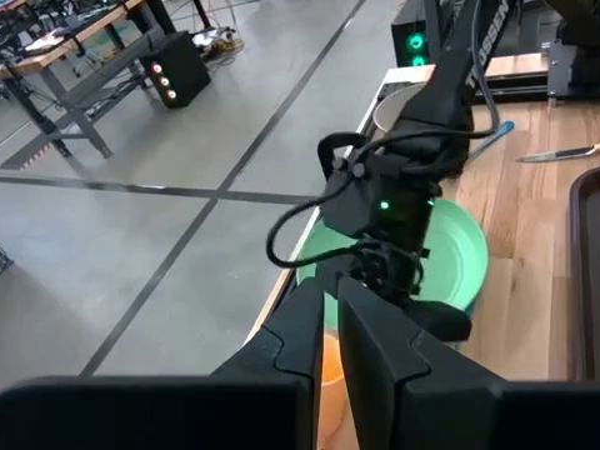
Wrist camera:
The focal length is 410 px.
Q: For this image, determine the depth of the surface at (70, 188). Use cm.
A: 312.9 cm
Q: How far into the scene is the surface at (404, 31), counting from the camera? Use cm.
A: 208.3 cm
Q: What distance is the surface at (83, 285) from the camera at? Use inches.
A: 87.8 in
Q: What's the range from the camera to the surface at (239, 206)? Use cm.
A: 228.3 cm
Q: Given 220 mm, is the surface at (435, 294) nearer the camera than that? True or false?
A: false
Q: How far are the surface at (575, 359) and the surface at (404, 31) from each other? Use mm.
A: 2027 mm
